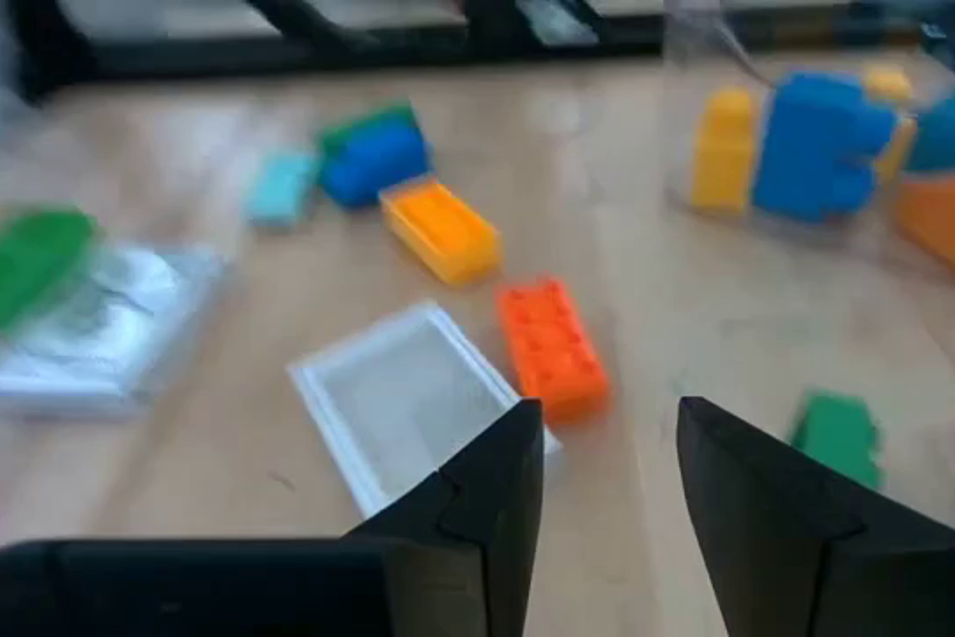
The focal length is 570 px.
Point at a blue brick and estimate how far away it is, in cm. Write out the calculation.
Pixel: (826, 135)
Edge pixels: (805, 220), (843, 78)
Size in the image = sqrt((843 - 805)**2 + (220 - 78)**2) = 147 px
True size ~ 7.2 cm
Depth = focal length * true size / size in the image = 570 * 7.2 / 147 = 27.9 cm
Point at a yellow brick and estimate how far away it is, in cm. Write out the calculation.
Pixel: (446, 232)
Edge pixels: (416, 253), (464, 204)
Size in the image = sqrt((464 - 416)**2 + (253 - 204)**2) = 69 px
True size ~ 3.6 cm
Depth = focal length * true size / size in the image = 570 * 3.6 / 69 = 29.7 cm
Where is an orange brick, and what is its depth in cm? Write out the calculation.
Pixel: (559, 370)
Edge pixels: (513, 360), (588, 338)
Size in the image = sqrt((588 - 513)**2 + (360 - 338)**2) = 78 px
True size ~ 3.1 cm
Depth = focal length * true size / size in the image = 570 * 3.1 / 78 = 22.7 cm
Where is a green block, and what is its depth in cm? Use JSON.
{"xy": [38, 246], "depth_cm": 25.9}
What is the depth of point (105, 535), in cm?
19.9
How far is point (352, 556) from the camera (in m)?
0.034
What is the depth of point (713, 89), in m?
0.296
